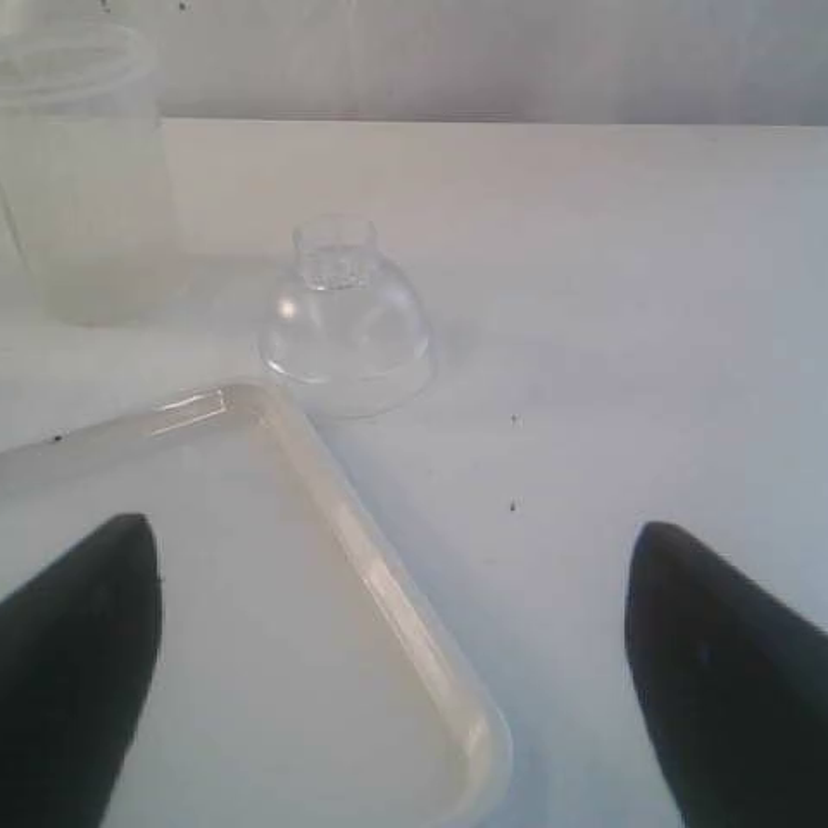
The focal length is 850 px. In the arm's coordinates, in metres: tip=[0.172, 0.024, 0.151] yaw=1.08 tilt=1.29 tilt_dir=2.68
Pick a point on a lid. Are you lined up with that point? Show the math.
Lid: pixel (347, 318)
Spot straight below the gripper: below the picture
Offset right in the picture ≈ -0.026 m
Offset up in the picture ≈ 0.255 m
Picture right, in the arm's axes = (cos(yaw), sin(yaw)) = (cos(1.08), sin(1.08)) = (0.471, 0.882)
Picture up, in the arm's axes = (-sin(yaw), cos(yaw)) = (-0.882, 0.471)
Move = offset right × picture right + offset up × picture up = -0.026 × (0.471, 0.882) + 0.255 × (-0.882, 0.471) = (-0.237, 0.097) m
Goal = tip + move = (0.172, 0.024) + (-0.237, 0.097) = (-0.065, 0.121) m
Length of the move = √((-0.237)² + 0.097²) = 0.256 m
Lined up (within 0.02 m)? 0.256 ≥ 0.02, so no
